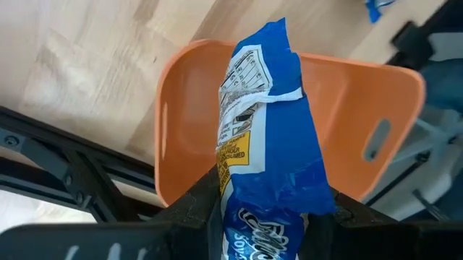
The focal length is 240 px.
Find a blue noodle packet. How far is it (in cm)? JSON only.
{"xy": [272, 175], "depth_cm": 6.8}
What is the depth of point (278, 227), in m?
0.070
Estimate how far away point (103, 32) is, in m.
0.187
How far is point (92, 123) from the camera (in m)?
0.225
